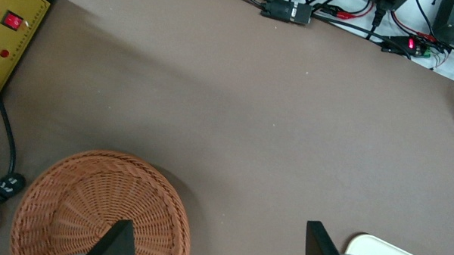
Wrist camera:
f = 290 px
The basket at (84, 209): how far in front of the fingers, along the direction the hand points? 32.7 centimeters
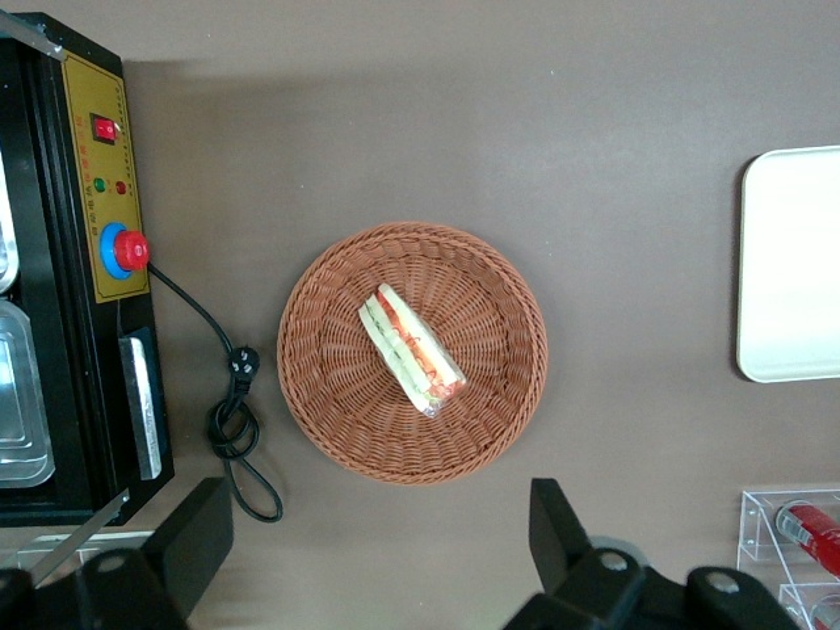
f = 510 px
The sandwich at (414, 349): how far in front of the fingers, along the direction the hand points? 33.9 centimeters
